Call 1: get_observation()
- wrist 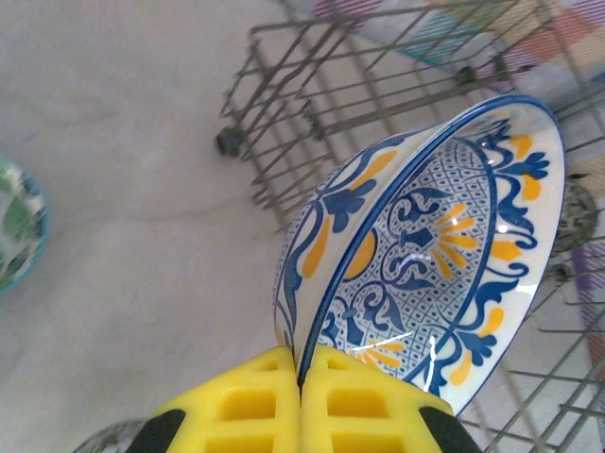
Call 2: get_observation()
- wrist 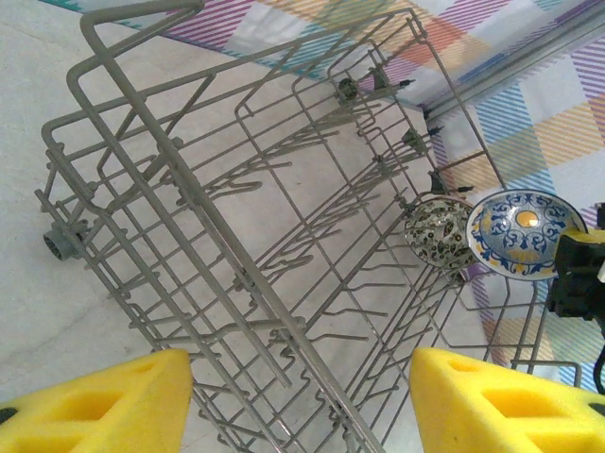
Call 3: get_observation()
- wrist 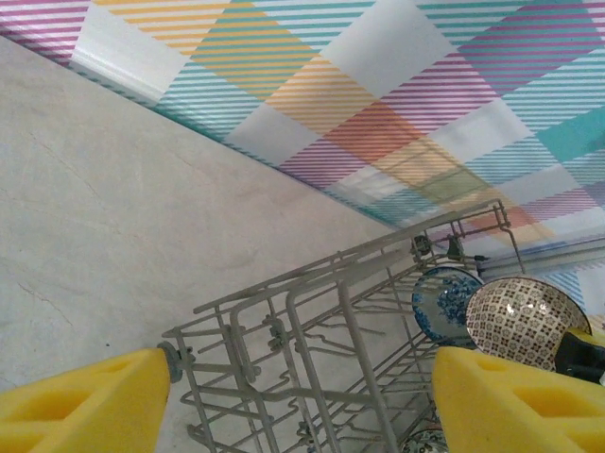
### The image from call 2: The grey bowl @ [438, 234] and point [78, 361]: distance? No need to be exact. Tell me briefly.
roughly 0.48 meters

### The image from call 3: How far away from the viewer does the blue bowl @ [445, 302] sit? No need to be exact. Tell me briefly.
0.55 meters, roughly.

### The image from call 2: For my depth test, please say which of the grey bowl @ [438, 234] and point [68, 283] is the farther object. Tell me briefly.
The grey bowl @ [438, 234] is more distant.

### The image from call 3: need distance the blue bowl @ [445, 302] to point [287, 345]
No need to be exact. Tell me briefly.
I'd say 0.28 meters.

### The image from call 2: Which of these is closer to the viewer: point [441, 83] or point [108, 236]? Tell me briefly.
I'd say point [108, 236].

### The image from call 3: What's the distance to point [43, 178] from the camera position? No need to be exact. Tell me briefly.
0.31 meters.

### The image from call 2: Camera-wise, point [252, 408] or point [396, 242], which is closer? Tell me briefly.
Point [252, 408] is nearer the lens.

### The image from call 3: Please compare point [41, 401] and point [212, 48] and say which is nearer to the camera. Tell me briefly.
Point [41, 401] is the nearer one.

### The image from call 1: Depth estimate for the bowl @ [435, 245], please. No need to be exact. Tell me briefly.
Somewhere near 0.16 meters.

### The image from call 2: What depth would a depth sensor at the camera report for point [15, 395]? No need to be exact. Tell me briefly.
Roughly 0.28 meters.

